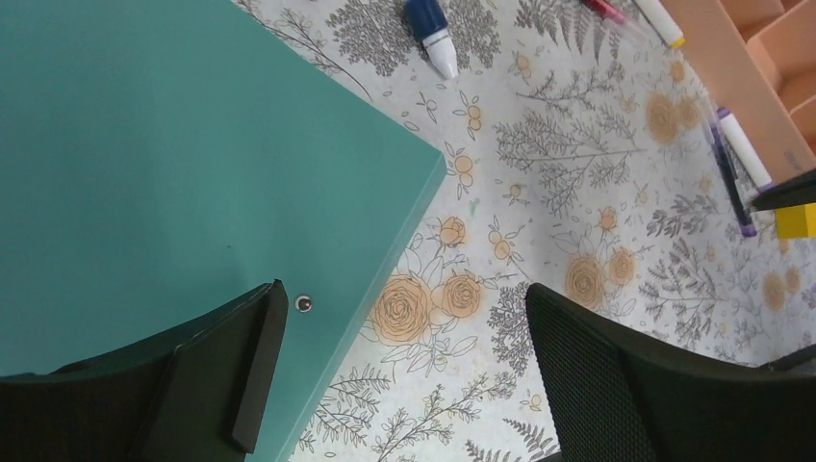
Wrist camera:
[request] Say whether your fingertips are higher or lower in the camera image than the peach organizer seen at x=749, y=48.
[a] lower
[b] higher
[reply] [a] lower
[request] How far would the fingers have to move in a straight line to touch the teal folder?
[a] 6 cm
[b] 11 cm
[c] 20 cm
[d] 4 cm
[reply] [b] 11 cm
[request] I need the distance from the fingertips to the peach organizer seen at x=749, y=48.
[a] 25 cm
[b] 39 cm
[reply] [b] 39 cm
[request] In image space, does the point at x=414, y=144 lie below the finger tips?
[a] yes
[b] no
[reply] [b] no
